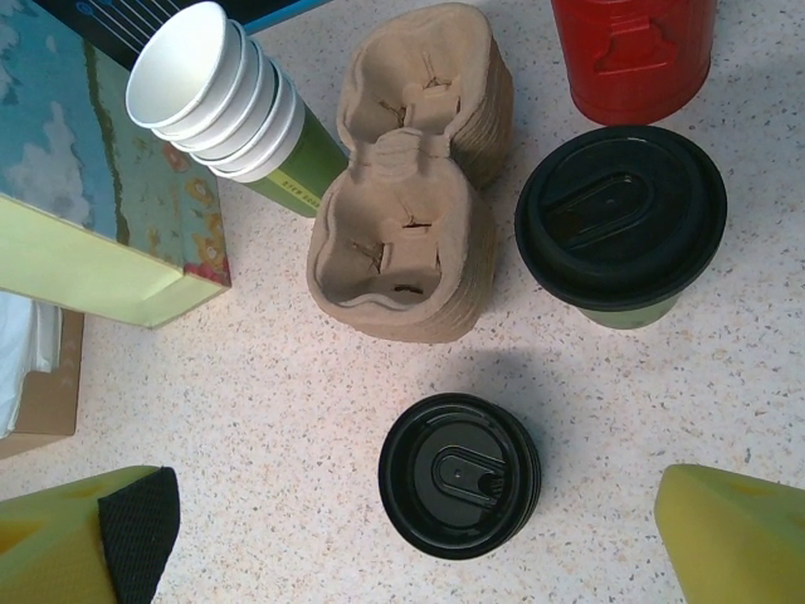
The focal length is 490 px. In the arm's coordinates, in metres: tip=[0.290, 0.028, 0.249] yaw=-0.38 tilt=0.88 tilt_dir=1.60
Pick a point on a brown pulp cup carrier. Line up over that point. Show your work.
Brown pulp cup carrier: pixel (400, 258)
Spot straight below the gripper: (580, 478)
Gap right in the picture ≈ -0.092 m
Gap up in the picture ≈ 0.140 m
Picture right, in the arm's axes = (cos(yaw), sin(yaw)) = (cos(-0.38), sin(-0.38)) = (0.929, -0.371)
Picture up, in the arm's axes = (-sin(yaw), cos(yaw)) = (0.371, 0.929)
Move = gap right × picture right + gap up × picture up = -0.092 × (0.929, -0.371) + 0.140 × (0.371, 0.929) = (-0.034, 0.164) m
New position = tip + move = (0.290, 0.028) + (-0.034, 0.164) = (0.256, 0.192) m
Distance to move = √((-0.034)² + 0.164²) = 0.167 m
Lined up before moving (within 0.02 m)? 0.167 ≥ 0.02, so no
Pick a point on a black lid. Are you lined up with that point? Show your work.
Black lid: pixel (621, 217)
Spot straight below the gripper: (580, 478)
Gap right in the picture ≈ 0.045 m
Gap up in the picture ≈ 0.106 m
Picture right, in the arm's axes = (cos(yaw), sin(yaw)) = (cos(-0.38), sin(-0.38)) = (0.929, -0.371)
Picture up, in the arm's axes = (-sin(yaw), cos(yaw)) = (0.371, 0.929)
Move = gap right × picture right + gap up × picture up = 0.045 × (0.929, -0.371) + 0.106 × (0.371, 0.929) = (0.081, 0.082) m
New position = tip + move = (0.290, 0.028) + (0.081, 0.082) = (0.371, 0.110) m
Distance to move = √(0.081² + 0.082²) = 0.115 m
Lined up (within 0.02 m)? 0.115 ≥ 0.02, so no
